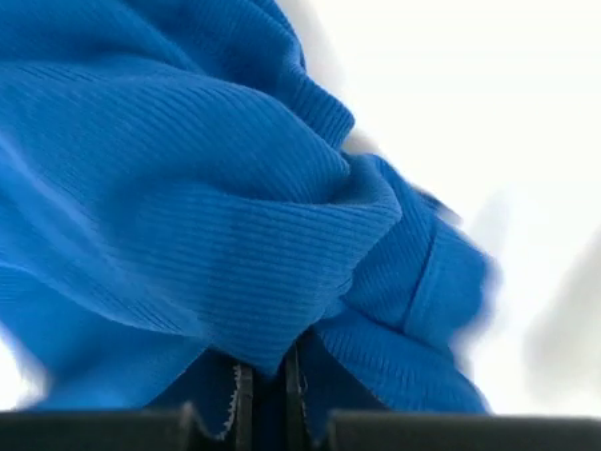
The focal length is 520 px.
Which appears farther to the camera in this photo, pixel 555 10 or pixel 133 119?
pixel 555 10

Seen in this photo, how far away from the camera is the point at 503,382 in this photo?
0.21m

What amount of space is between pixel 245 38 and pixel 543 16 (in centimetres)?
9.6

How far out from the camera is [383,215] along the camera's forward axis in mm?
125

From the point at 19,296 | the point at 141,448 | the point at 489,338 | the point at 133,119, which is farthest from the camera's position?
the point at 489,338

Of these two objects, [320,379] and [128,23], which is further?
[128,23]

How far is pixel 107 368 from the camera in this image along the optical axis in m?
0.16

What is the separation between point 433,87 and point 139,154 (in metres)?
0.10

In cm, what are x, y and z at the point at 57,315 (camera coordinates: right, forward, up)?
(-7.4, 15.3, -2.7)

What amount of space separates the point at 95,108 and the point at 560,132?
14.9cm

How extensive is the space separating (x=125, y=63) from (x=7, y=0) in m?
0.03

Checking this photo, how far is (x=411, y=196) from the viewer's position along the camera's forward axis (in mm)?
148

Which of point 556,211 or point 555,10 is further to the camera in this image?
point 556,211

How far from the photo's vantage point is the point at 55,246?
13.3 cm

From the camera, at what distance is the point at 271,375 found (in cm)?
9.9

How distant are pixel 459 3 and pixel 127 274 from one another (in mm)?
128

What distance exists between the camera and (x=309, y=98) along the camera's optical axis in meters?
0.15

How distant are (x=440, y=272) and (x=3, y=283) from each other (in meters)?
0.13

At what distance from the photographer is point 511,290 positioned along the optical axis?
198mm

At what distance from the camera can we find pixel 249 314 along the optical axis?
0.342 feet

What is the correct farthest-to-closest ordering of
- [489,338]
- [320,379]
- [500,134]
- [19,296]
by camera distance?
[489,338] → [500,134] → [19,296] → [320,379]

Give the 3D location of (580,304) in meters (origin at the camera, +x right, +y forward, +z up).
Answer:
(0.108, 0.204, -0.031)

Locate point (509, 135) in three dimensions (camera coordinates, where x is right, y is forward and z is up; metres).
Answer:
(0.070, 0.180, 0.030)
